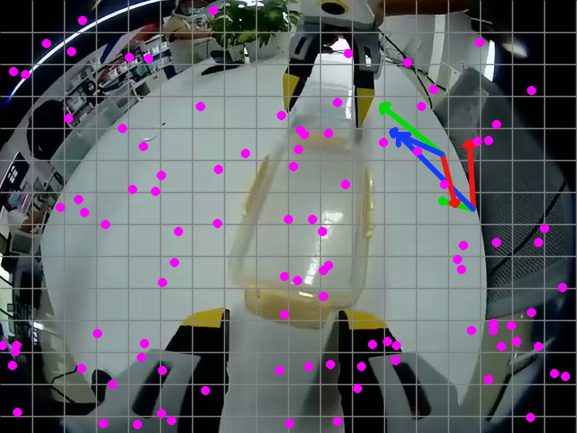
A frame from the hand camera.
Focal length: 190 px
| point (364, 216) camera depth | 165 millimetres |
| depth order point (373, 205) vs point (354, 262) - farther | point (373, 205) |
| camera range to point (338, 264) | 147 millimetres |
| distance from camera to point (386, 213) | 166 millimetres |
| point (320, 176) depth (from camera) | 193 millimetres |
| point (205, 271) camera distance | 154 millimetres |
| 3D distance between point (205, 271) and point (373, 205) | 168 millimetres |
